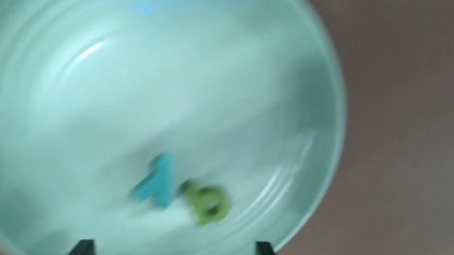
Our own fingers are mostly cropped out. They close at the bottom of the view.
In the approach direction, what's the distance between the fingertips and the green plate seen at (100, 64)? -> About 0.2 in, forward only.
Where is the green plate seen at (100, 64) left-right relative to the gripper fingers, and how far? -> It's 1.5 in left.
